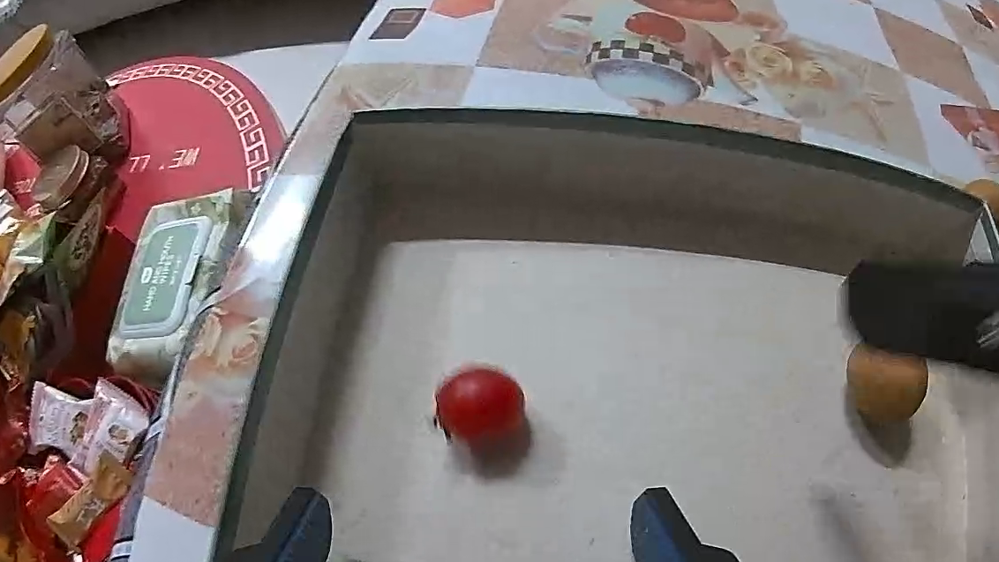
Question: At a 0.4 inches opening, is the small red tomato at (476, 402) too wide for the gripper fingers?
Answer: yes

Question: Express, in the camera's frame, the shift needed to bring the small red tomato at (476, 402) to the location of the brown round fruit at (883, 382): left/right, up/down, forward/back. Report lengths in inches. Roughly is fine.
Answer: right 4 inches, then up 0 inches, then back 1 inch

